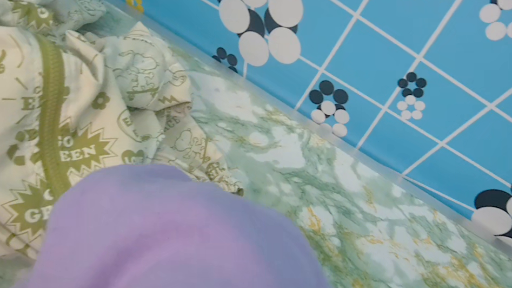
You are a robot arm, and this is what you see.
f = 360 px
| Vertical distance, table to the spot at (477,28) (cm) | 21.9 |
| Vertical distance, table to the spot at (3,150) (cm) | 12.6 |
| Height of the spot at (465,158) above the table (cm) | 6.5 |
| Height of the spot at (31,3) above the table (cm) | 13.1 |
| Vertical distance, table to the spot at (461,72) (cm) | 16.6 |
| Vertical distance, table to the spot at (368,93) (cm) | 7.3 |
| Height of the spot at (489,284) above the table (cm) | 0.0 |
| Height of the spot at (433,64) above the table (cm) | 15.7 |
